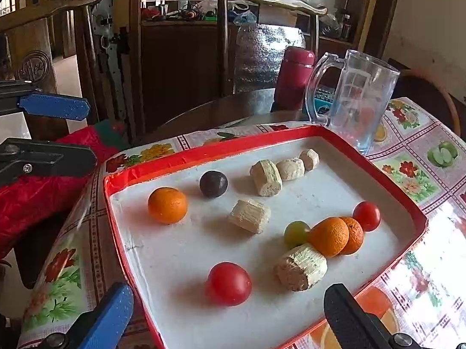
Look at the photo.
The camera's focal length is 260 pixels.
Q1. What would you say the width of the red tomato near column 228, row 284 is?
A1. To grasp the red tomato near column 228, row 284, the gripper must open about 1.3 inches.

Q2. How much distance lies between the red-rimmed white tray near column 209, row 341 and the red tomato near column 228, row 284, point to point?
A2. From the red-rimmed white tray near column 209, row 341 to the red tomato near column 228, row 284 it is 1.8 inches.

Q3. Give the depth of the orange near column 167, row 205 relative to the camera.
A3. Judging by eye, the orange near column 167, row 205 is 8.6 inches from the camera.

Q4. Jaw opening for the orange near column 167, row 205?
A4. For the orange near column 167, row 205, the width is 1.3 inches.

